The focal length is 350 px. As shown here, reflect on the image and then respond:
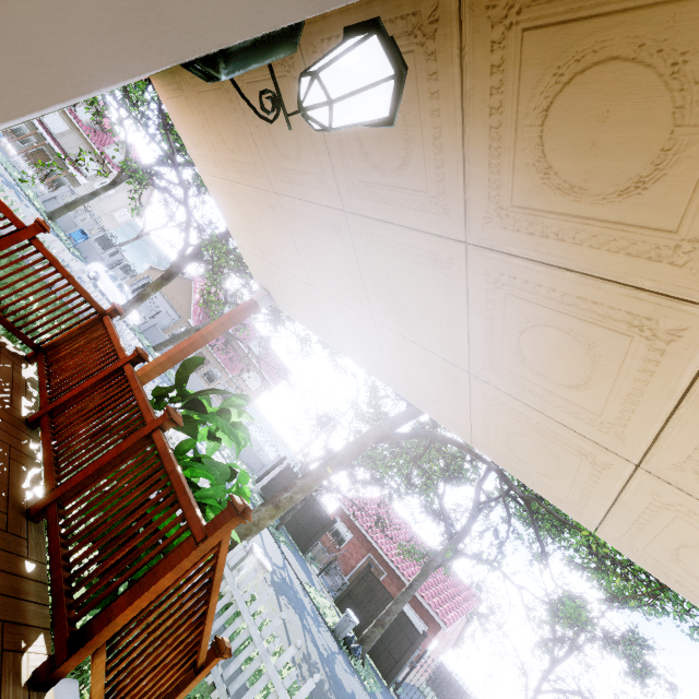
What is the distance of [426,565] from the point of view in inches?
621

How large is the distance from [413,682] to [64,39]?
102ft

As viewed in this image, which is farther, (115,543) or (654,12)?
(115,543)

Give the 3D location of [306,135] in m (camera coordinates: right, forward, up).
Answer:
(-0.27, 2.23, 1.36)

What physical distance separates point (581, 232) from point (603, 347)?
0.53m

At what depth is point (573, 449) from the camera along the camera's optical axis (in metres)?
2.06

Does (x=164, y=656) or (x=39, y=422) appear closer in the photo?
(x=164, y=656)

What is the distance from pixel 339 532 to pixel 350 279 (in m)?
26.6

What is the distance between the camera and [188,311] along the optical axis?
107 feet

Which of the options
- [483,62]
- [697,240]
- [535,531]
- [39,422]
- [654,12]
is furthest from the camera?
[535,531]

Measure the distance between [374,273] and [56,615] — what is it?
2.71 meters

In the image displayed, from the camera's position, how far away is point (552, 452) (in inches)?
88.1

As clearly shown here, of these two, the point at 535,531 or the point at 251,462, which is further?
the point at 251,462

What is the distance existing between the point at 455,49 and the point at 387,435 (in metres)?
9.61

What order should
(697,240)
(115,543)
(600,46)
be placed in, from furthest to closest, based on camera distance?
(115,543)
(697,240)
(600,46)

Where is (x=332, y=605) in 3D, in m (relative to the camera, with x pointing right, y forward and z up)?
(-0.84, 17.34, -12.71)

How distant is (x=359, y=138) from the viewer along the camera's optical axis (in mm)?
1875

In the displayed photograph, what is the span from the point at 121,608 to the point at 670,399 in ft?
8.94

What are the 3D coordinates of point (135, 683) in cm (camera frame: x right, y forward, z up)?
(-131, 215, -205)

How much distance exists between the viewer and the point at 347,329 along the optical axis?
369cm

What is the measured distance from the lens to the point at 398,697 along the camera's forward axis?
14.9m

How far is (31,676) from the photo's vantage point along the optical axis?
166 cm

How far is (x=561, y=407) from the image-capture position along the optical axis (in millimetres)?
1926
